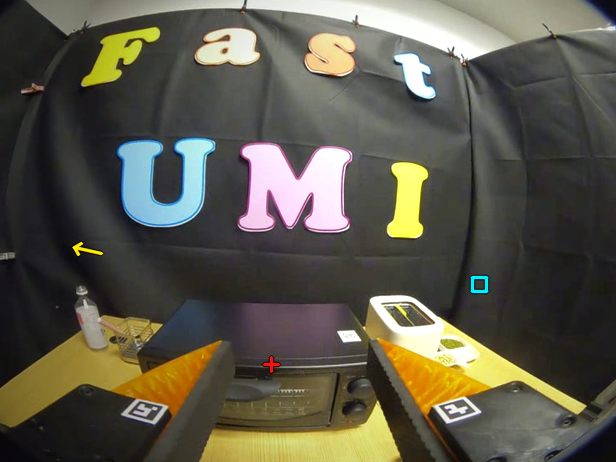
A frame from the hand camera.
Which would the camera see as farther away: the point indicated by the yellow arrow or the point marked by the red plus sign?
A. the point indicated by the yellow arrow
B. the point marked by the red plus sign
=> A. the point indicated by the yellow arrow
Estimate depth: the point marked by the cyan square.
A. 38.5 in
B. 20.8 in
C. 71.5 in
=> A. 38.5 in
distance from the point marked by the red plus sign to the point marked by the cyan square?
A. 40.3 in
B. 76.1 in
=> A. 40.3 in
